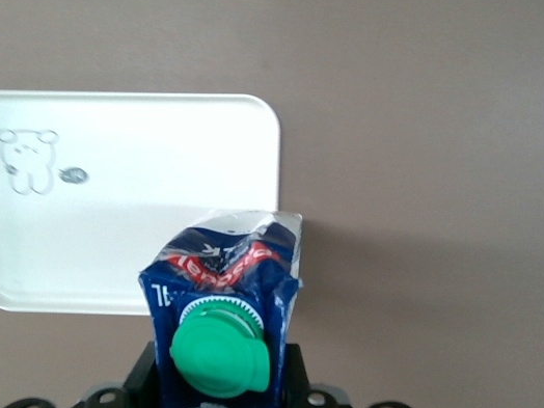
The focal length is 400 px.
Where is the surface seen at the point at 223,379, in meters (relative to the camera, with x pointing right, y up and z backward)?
(-0.016, -0.057, -0.127)

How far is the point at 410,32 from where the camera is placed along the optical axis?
1.273 ft

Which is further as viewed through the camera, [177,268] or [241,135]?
[241,135]

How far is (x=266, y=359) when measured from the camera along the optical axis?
0.124 meters

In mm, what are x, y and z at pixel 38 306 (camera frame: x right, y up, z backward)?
(-252, -111, -415)

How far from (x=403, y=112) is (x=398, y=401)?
0.310 m

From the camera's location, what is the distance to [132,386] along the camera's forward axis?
0.120 meters

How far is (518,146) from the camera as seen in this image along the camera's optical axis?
405mm

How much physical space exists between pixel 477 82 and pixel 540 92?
0.062m

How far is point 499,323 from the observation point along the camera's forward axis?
43.0 cm

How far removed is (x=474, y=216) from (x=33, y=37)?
0.468 metres

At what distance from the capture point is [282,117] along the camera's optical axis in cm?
39.6

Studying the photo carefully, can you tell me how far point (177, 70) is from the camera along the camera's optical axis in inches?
15.23

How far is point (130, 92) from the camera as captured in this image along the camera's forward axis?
38.8cm

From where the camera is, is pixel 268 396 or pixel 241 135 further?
pixel 241 135

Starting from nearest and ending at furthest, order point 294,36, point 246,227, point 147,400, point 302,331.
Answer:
point 147,400 < point 246,227 < point 294,36 < point 302,331

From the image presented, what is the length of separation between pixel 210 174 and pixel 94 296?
181 mm

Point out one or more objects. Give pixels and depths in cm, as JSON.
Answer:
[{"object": "milk", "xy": [222, 324], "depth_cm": 12.3}, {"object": "tray", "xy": [124, 241], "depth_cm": 40.8}]
